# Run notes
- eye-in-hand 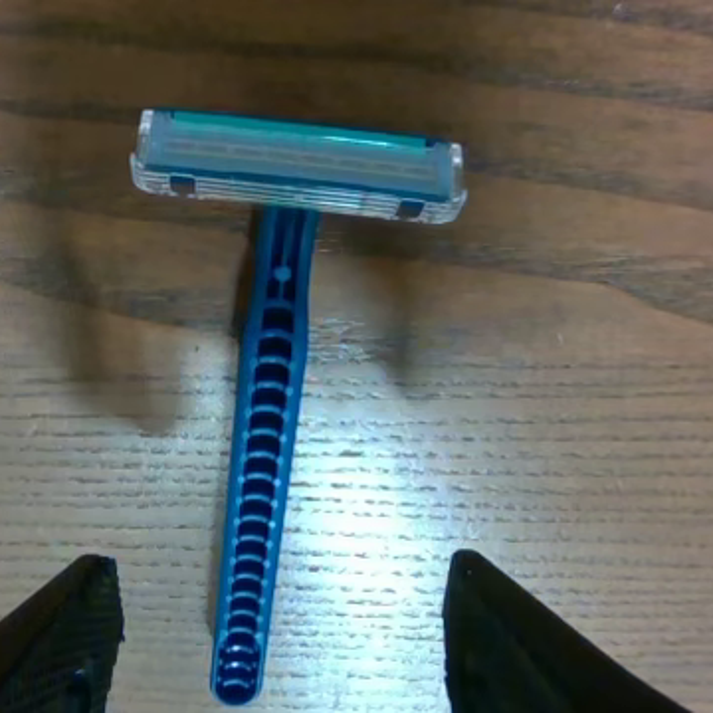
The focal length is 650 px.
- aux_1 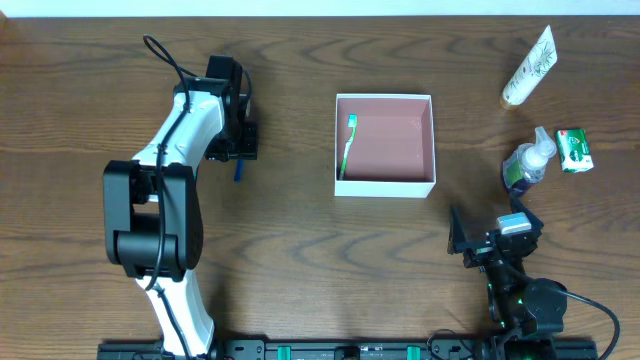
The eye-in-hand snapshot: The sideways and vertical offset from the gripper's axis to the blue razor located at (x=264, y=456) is 0.1 cm to the right and 0.9 cm up.
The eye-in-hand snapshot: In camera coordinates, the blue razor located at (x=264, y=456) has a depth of 10.9 cm.
